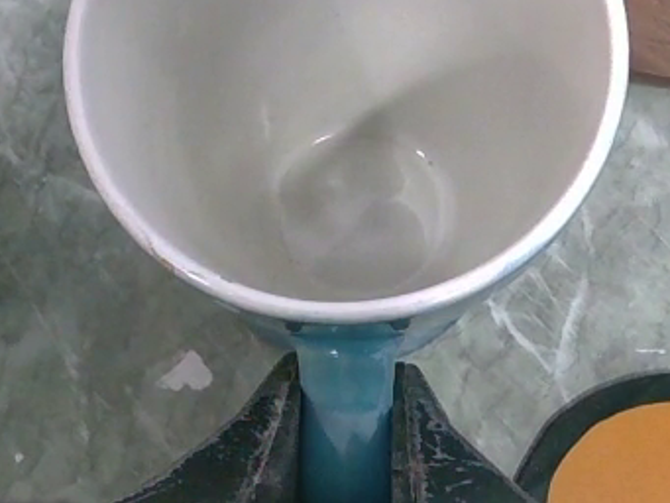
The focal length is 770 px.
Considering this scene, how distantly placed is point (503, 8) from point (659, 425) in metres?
0.131

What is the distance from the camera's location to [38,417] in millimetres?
219

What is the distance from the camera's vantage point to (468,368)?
0.705 ft

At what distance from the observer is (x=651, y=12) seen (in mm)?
227

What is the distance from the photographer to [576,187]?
4.15 inches

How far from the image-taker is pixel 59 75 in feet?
0.781

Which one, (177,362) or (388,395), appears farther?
(177,362)

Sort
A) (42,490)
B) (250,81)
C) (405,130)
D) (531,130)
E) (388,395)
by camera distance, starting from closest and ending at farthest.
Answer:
1. (388,395)
2. (531,130)
3. (250,81)
4. (405,130)
5. (42,490)

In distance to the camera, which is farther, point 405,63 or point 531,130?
point 405,63

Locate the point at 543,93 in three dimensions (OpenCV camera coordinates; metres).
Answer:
(0.036, -0.027, 0.132)

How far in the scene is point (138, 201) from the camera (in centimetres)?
11.6

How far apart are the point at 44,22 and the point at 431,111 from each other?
0.443 feet

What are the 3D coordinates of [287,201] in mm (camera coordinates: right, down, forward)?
(-11, -12, 184)

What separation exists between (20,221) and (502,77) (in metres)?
0.151

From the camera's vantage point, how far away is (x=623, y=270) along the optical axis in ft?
0.715

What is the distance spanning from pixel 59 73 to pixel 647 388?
195 millimetres

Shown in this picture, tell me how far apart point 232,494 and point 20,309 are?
0.159m

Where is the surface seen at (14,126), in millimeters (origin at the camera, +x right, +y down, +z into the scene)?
(-94, -37, 236)

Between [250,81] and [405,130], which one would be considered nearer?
[250,81]

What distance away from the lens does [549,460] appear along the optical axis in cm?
20.7

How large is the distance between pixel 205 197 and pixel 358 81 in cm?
4.6

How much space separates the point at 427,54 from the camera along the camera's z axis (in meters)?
0.159

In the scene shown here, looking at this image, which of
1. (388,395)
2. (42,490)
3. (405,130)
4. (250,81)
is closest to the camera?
(388,395)
